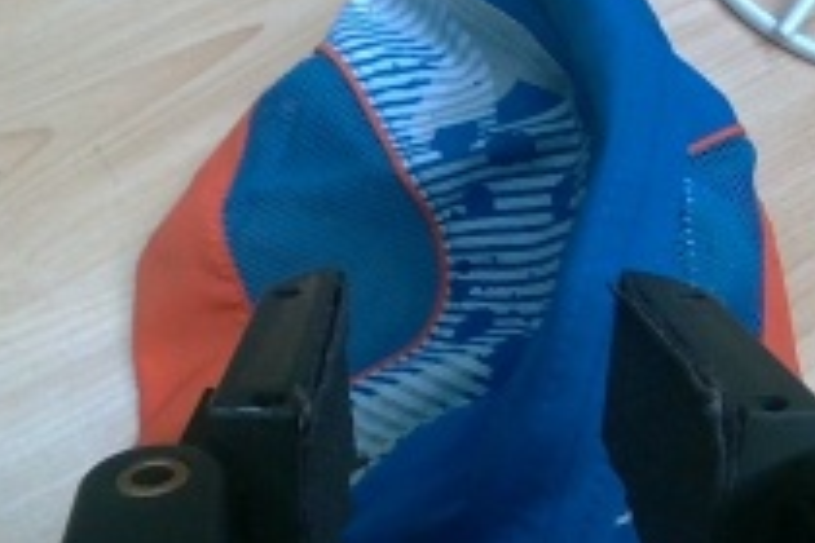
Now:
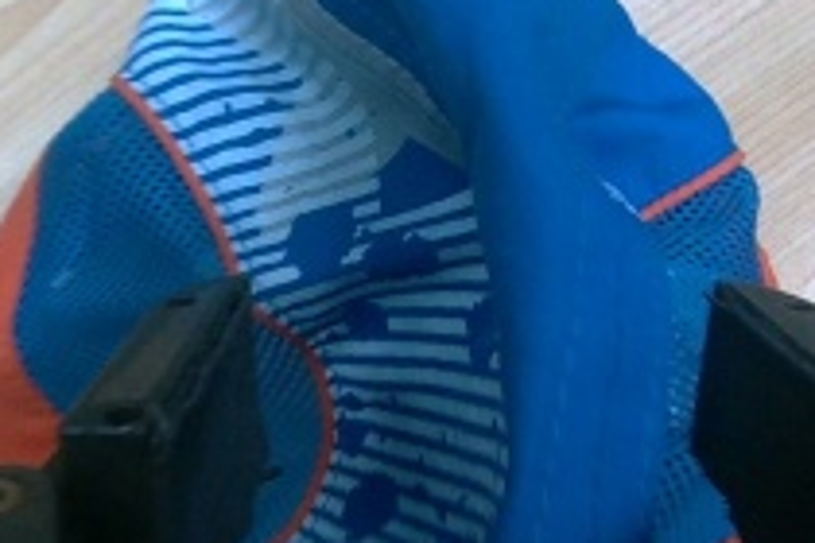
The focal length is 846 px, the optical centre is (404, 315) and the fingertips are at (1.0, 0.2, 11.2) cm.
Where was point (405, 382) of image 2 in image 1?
[504, 245]
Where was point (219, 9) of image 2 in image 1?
[391, 13]
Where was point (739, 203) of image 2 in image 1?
[742, 154]
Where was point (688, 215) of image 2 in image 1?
[706, 154]
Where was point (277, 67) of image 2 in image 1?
[427, 47]
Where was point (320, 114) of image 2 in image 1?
[456, 74]
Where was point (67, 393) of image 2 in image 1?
[256, 262]
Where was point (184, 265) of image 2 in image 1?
[357, 156]
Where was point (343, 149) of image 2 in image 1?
[471, 93]
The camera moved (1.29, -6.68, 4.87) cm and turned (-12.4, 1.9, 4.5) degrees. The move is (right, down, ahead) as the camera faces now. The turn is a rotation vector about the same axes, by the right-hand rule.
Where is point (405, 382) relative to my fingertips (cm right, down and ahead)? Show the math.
Same point in image 1: (504, 245)
Lens distortion: small
Without the rotation = (504, 245) rotated by (12.4, -1.9, -4.5) degrees = (466, 48)
Parallax in y = 48 - 382 = -334 px
Pixels from centre = 48 - 315 = -267 px
Depth = (focal length * move down - pixels from centre * move ahead) / parallax = (846 * (-6.68) - (-267) * 4.87) / (-334) = (-5651.28 - (-1300.29)) / (-334) = -4350.99 / (-334) = 13.0 cm
Right of the camera = (x - centre x) * depth / focal length = (405 - 404) * 13.0 / 846 = 0.0 cm
Down from the camera = (y - centre y) * depth / focal length = (382 - 315) * 13.0 / 846 = 1.0 cm
From the fingertips = (right, down, depth) - fingertips = (0.0, 1.0, 13.0) - (1.0, 0.2, 11.2) = (-1.0, 0.8, 1.8) cm
If I closed now, would that point be between the fingertips? no
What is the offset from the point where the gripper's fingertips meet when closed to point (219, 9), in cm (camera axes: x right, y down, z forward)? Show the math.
Same point in image 1: (391, 13)
Lens distortion: small
Without the rotation = (391, 13) rotated by (12.4, -1.9, -4.5) degrees = (326, -212)
Parallax in y = -212 - 9 = -221 px
Pixels from centre = -212 - 315 = -527 px
Depth = (focal length * move down - pixels from centre * move ahead) / parallax = (846 * (-6.68) - (-527) * 4.87) / (-221) = (-5651.28 - (-2566.49)) / (-221) = -3084.79 / (-221) = 14.0 cm
Right of the camera = (x - centre x) * depth / focal length = (219 - 404) * 14.0 / 846 = -3.1 cm
Down from the camera = (y - centre y) * depth / focal length = (9 - 315) * 14.0 / 846 = -5.1 cm
From the fingertips = (right, down, depth) - fingertips = (-3.1, -5.1, 14.0) - (1.0, 0.2, 11.2) = (-4.1, -5.3, 2.8) cm
If I closed now, would that point be between the fingertips? no
